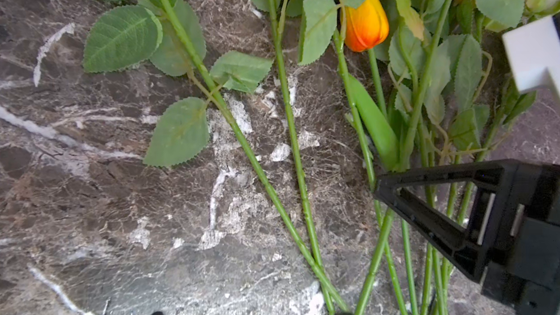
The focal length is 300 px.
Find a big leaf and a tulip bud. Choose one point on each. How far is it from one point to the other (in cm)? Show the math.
Big leaf: at (180, 134), depth ≈ 19.6 cm
Tulip bud: at (368, 27), depth ≈ 21.8 cm
Gap in the image plane ≈ 15.3 cm
Depth gap = 21.8 − 19.6 = 2.2 cm
Distance = √(gap in the image plane² + depth gap²) = √(15.3² + 2.2²) = 15.5 cm
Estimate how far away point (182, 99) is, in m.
0.203
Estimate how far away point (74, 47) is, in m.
0.182
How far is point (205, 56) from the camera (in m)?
0.208
